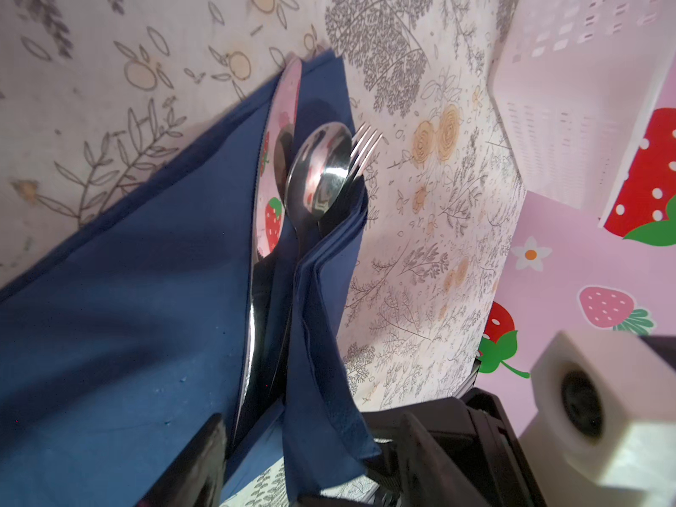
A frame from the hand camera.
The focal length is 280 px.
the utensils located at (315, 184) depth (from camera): 12.5 cm.
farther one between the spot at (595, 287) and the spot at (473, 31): The spot at (595, 287).
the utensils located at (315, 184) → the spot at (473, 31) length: 19.5 cm.
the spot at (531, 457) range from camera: 13.2 cm.
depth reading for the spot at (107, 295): 8.2 cm.
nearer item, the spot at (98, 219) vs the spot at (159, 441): The spot at (98, 219).
